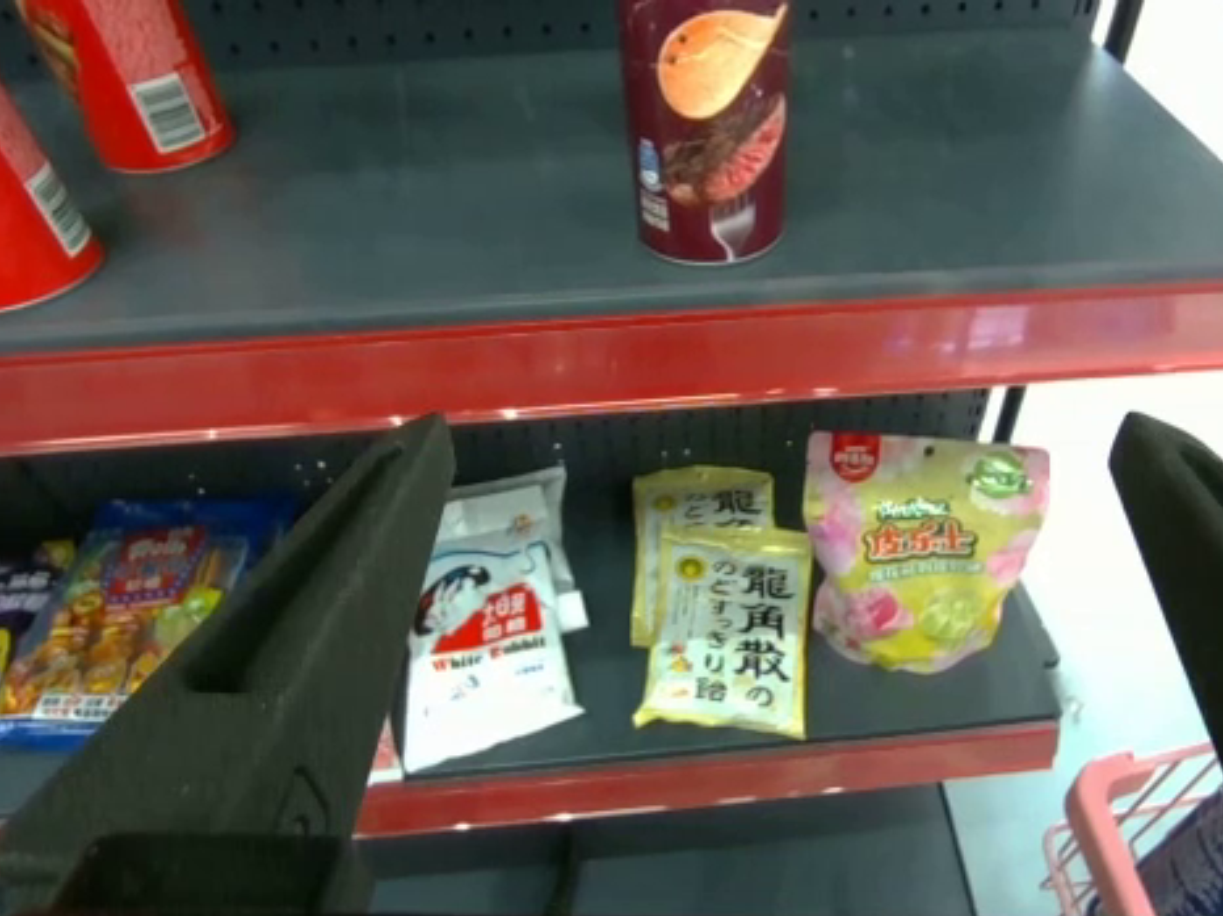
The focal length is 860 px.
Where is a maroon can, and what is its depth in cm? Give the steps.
Pixel: (709, 127)
Edge pixels: (631, 132), (786, 132)
Span in the image = 786 - 631 = 155 px
Real span ≈ 6.2 cm
Depth = focal length × real span / span in the image = 860 × 6.2 / 155 = 34.4 cm
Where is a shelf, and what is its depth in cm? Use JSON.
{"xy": [662, 342], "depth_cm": 35.7}
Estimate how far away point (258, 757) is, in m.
0.070
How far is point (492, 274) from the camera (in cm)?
37.2
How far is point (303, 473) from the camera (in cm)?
81.0
